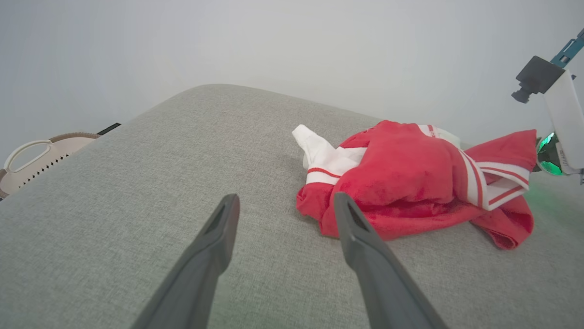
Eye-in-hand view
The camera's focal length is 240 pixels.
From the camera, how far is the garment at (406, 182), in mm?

Depth: 174 mm.

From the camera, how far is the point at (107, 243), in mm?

Depth: 183 mm.

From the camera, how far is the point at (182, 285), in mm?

Depth: 62 mm.

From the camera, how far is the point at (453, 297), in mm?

Depth: 179 mm.

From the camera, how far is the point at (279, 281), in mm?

Depth: 176 mm.

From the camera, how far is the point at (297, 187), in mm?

Depth: 241 mm.

